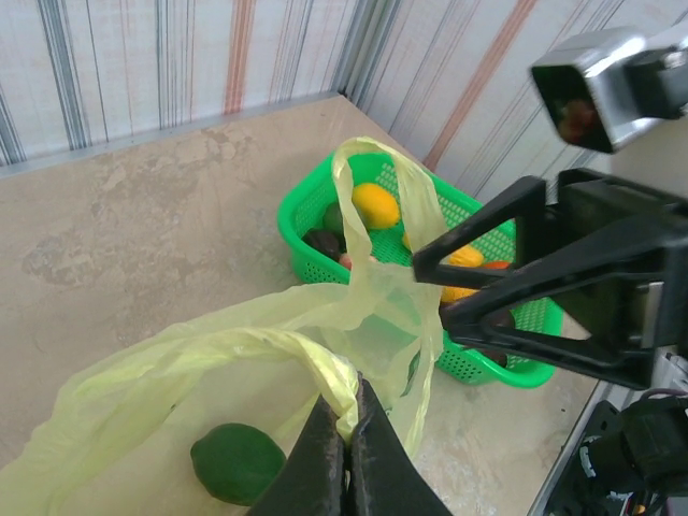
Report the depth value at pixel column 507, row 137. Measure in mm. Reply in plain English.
The distance from the camera to pixel column 507, row 137 is 759 mm.
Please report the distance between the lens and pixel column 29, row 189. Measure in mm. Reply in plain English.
The distance from the camera to pixel column 29, row 189 is 523 mm.
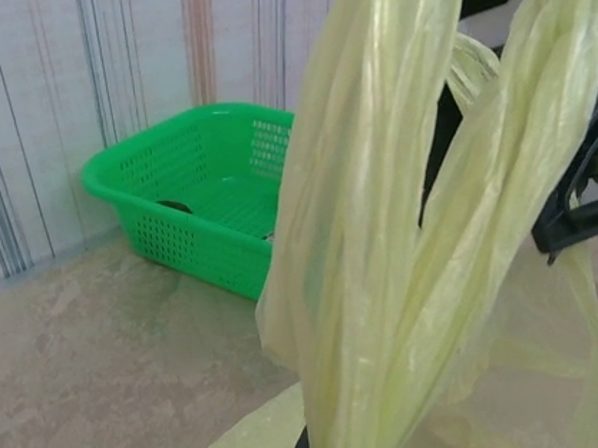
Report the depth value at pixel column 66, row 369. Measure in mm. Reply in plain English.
The distance from the camera to pixel column 66, row 369 is 469 mm.
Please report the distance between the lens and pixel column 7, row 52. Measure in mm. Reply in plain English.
The distance from the camera to pixel column 7, row 52 is 527 mm.
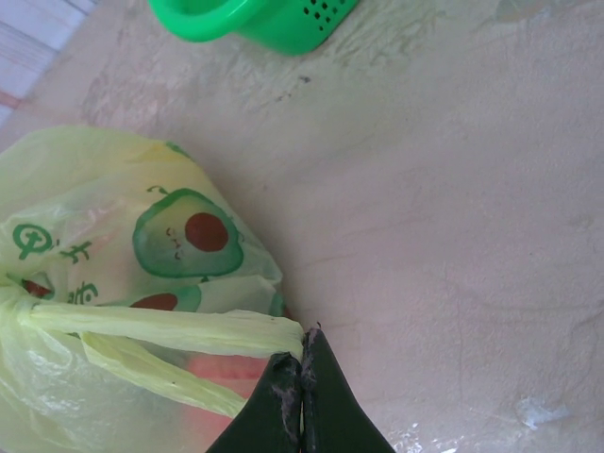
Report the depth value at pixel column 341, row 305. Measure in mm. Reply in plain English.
The distance from the camera to pixel column 341, row 305 is 242 mm.
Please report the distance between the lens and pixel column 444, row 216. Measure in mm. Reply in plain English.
The distance from the camera to pixel column 444, row 216 is 215 mm.
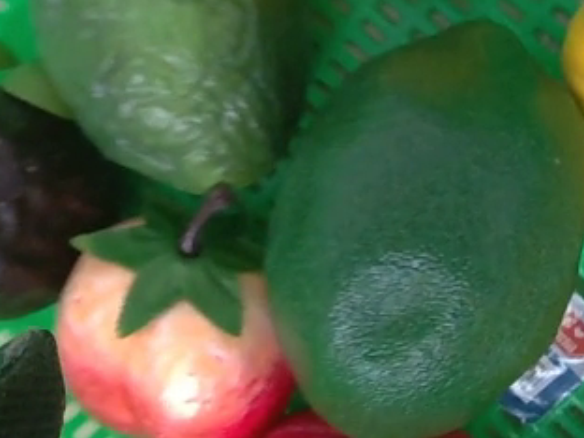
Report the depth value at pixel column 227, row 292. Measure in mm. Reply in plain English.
The distance from the camera to pixel column 227, row 292 is 170 mm.
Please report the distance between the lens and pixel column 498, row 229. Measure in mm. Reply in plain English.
The distance from the camera to pixel column 498, row 229 is 129 mm.
